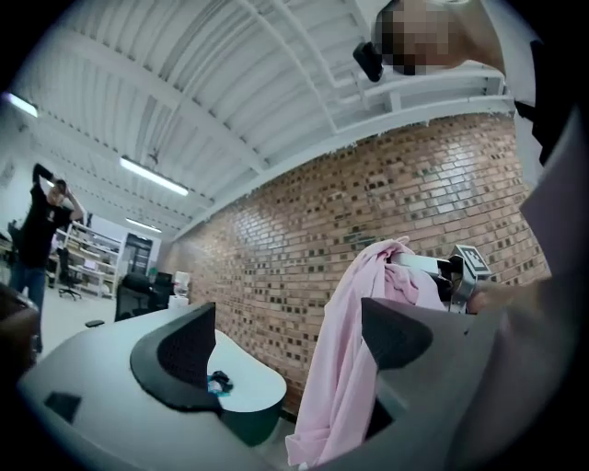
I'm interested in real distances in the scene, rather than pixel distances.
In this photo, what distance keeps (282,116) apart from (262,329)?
2180mm

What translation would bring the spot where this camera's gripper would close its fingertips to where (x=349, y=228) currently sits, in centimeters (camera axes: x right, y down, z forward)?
(38.7, -8.1, 82.1)

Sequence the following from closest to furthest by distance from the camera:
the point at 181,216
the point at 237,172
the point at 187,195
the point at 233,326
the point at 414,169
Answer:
the point at 414,169 < the point at 233,326 < the point at 237,172 < the point at 187,195 < the point at 181,216

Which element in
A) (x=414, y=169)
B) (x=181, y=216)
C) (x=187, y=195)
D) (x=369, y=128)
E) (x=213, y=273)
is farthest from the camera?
(x=181, y=216)

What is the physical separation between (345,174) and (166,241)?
576.7 centimetres

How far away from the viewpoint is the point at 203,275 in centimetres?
196.4

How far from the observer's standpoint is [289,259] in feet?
3.713

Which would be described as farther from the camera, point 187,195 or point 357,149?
point 187,195

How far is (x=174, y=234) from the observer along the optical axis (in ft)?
13.594

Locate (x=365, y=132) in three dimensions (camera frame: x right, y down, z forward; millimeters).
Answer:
(687, -941, 1051)

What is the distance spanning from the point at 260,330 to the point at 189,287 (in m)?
2.043

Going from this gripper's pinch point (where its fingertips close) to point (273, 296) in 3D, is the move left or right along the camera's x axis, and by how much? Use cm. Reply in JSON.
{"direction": "left", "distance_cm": 17.0}

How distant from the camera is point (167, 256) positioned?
397.4cm

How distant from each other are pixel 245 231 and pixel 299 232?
2.584 feet

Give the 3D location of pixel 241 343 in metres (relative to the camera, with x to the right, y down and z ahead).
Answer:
(-0.518, 1.126, 1.133)

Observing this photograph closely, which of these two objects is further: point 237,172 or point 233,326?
point 237,172

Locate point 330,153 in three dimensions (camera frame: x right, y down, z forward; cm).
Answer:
(38.0, -79.6, 125.1)

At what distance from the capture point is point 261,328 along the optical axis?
1.064 meters

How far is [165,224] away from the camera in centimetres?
367.5

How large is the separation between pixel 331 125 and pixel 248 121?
960 millimetres

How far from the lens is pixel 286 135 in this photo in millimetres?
1523

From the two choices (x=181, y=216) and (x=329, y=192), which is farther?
(x=181, y=216)

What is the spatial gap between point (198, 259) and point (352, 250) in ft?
8.598

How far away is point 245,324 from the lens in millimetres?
1185

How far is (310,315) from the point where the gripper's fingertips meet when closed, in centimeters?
94.4

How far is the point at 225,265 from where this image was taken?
5.473ft

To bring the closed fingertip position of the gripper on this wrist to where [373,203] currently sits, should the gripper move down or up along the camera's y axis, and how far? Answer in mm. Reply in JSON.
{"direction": "up", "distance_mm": 255}
